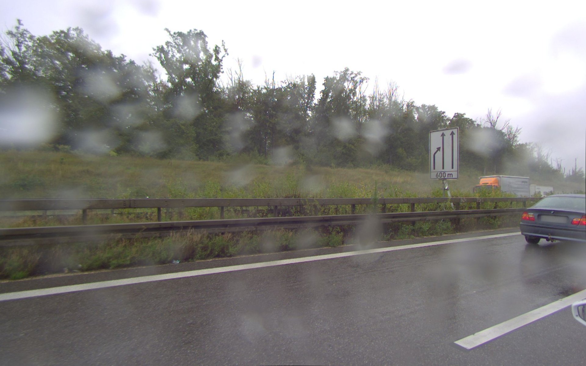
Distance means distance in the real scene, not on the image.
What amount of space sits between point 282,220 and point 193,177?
27143mm

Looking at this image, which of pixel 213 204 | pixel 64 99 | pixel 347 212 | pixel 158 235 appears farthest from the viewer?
pixel 64 99

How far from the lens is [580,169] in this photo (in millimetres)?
6965

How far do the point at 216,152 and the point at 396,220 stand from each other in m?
35.3

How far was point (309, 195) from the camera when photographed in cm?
849

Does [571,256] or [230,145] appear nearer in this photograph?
[571,256]

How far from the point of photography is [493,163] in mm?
11534

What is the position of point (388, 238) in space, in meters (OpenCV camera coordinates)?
(2.74, 1.51, 8.82)

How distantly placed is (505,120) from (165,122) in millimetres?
45013

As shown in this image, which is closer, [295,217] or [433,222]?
[295,217]

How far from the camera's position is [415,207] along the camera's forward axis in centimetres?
1154

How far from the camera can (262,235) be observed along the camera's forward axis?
7.05 m

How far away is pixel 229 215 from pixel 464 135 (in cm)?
975

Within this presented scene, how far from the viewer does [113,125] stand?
138 ft

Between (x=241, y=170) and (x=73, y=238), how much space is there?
3212 cm

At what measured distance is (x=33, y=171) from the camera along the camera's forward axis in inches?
960

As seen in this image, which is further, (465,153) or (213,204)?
(465,153)

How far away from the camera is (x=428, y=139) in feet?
42.2

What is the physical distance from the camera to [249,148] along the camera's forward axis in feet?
208

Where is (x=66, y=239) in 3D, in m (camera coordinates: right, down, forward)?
(-3.99, 0.91, 5.26)

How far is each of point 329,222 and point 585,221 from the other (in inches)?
231

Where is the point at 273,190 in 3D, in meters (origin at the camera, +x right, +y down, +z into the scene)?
(-0.59, 0.14, 8.09)

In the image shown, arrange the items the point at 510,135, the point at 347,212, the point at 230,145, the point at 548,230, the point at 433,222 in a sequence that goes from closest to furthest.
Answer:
the point at 548,230
the point at 347,212
the point at 433,222
the point at 510,135
the point at 230,145
